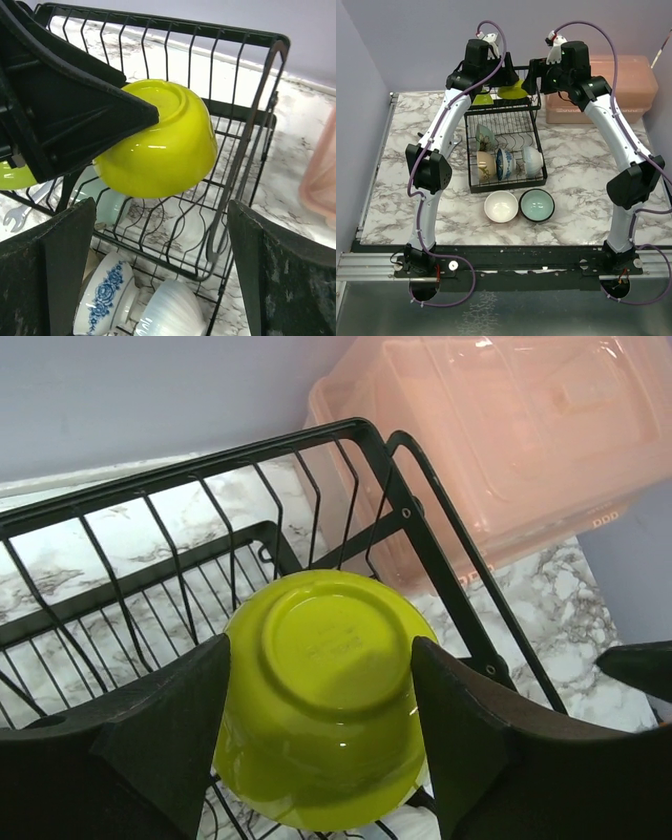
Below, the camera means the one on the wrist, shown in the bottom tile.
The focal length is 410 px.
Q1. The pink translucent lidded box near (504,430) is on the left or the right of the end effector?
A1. right

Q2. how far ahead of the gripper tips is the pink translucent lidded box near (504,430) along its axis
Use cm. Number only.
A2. 21.4

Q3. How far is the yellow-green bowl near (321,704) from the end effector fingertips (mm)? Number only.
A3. 22

